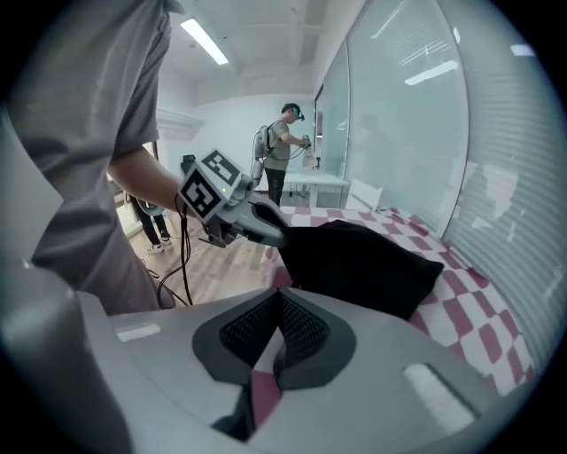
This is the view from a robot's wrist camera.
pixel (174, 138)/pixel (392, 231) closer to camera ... pixel (392, 231)
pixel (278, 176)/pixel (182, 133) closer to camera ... pixel (278, 176)
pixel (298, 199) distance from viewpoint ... 2.3 m
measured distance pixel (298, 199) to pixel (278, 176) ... 0.8 m
